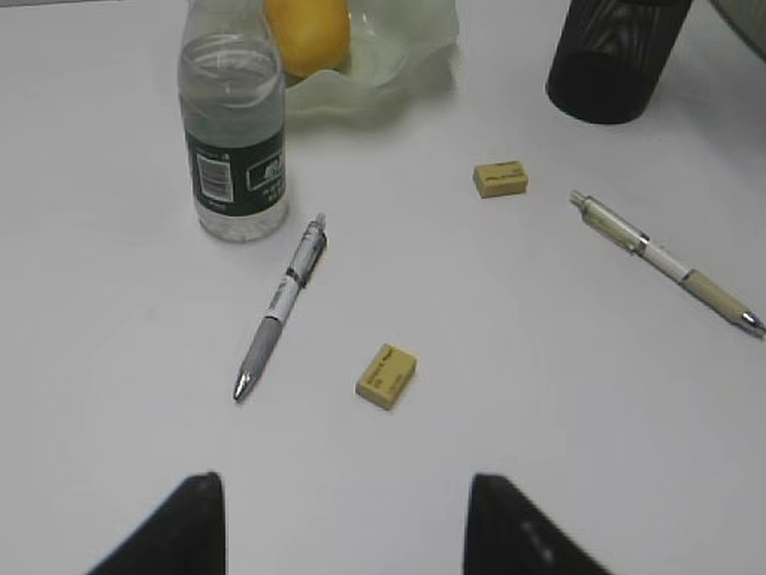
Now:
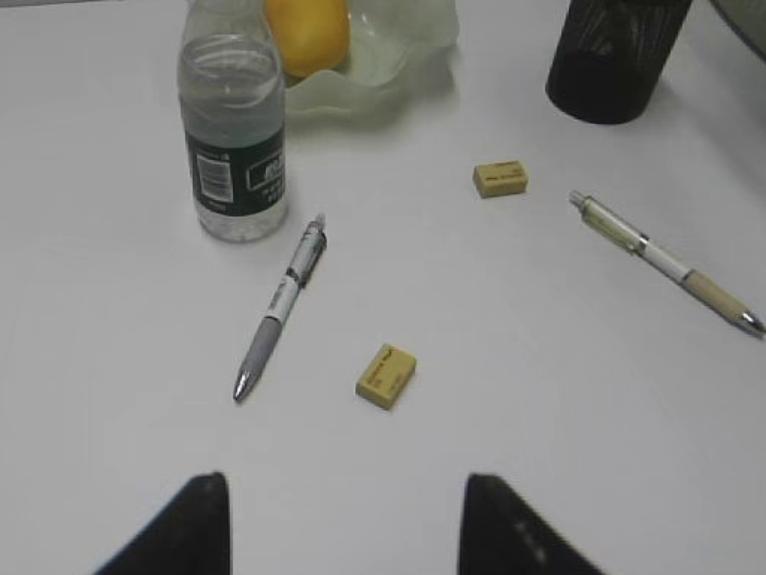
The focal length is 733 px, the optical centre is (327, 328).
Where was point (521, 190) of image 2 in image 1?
[522, 190]
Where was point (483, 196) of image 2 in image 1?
[483, 196]
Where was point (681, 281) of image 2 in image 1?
[682, 281]
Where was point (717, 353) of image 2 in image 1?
[717, 353]
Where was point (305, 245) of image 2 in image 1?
[305, 245]
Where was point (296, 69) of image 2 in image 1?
[296, 69]
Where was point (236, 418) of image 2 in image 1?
[235, 419]
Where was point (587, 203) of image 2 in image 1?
[587, 203]
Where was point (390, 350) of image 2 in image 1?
[390, 350]
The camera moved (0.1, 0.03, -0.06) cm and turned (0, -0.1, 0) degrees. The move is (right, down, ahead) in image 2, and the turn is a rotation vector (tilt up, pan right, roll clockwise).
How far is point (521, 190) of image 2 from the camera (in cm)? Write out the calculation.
Match in image 1: (522, 190)
Lens distortion: small
Without the rotation = (522, 190) rotated by (0, 0.1, 0) degrees = (523, 190)
Shift in x = 523 − 521 = 2 px, too small to triangulate
Depth ≈ 50.6 cm
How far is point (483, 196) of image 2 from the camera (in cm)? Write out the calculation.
Match in image 1: (483, 196)
Lens distortion: small
Without the rotation = (483, 196) rotated by (0, 0.1, 0) degrees = (484, 196)
Shift in x = 484 − 483 = 1 px, too small to triangulate
Depth ≈ 50.3 cm
